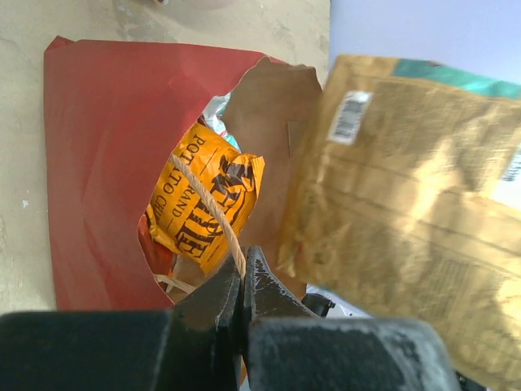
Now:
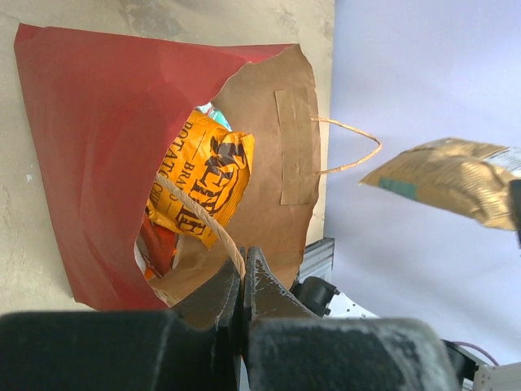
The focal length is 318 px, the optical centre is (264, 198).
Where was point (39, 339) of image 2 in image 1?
on the gripper
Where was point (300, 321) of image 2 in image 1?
on the gripper
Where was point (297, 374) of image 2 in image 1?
on the gripper
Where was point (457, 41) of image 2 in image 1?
[452, 54]
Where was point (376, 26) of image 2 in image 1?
[371, 39]
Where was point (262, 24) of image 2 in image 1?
[259, 39]
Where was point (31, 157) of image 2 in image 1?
[27, 182]
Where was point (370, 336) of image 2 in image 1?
on the gripper
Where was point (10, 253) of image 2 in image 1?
[6, 283]
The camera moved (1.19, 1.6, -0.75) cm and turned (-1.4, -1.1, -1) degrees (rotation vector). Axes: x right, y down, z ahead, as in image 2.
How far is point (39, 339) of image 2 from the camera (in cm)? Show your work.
Same point in image 1: it moves with the camera, so can't triangulate
Depth ≈ 3.1 cm
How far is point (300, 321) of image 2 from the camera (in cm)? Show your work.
Same point in image 1: it moves with the camera, so can't triangulate
Depth ≈ 3.3 cm
